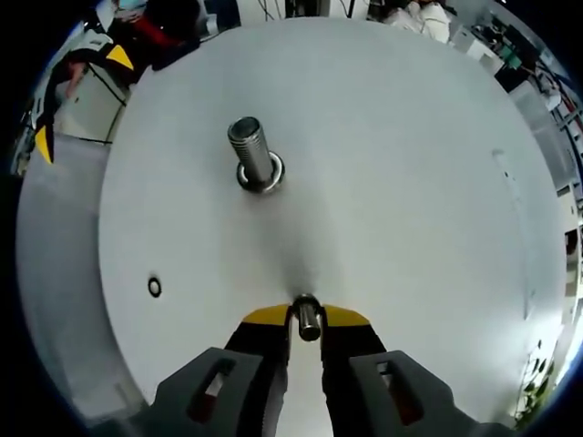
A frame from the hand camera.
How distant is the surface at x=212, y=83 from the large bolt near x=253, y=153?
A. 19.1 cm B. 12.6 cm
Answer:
A. 19.1 cm
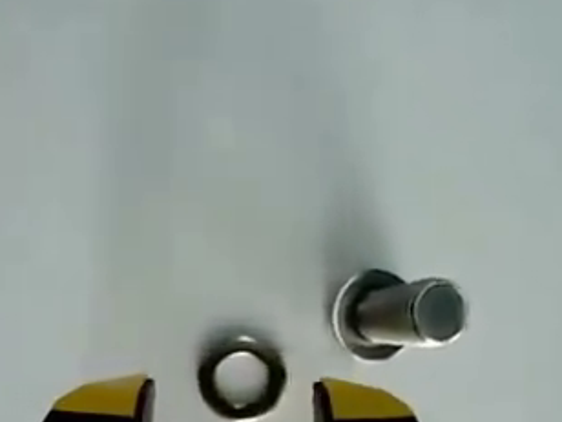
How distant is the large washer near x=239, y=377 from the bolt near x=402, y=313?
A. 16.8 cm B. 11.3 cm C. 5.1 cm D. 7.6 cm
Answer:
D. 7.6 cm
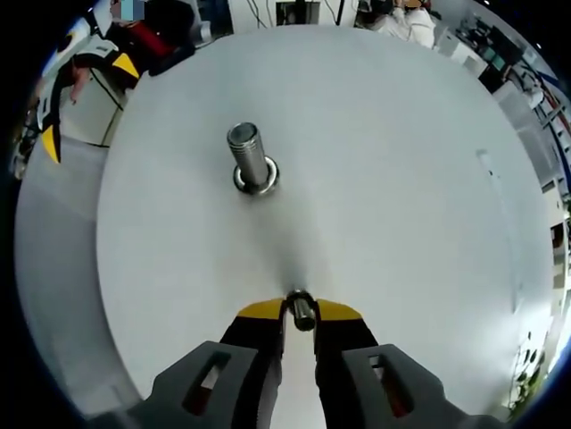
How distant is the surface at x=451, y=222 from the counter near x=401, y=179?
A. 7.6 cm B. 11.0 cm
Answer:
A. 7.6 cm
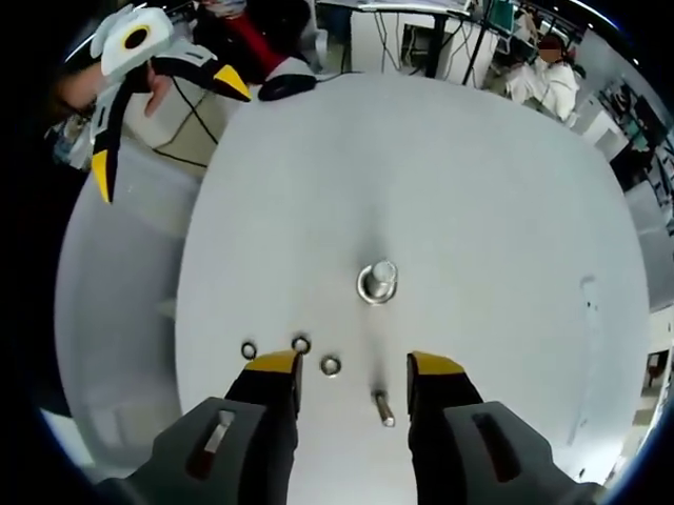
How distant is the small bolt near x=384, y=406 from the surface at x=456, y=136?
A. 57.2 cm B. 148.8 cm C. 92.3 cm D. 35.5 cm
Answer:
D. 35.5 cm
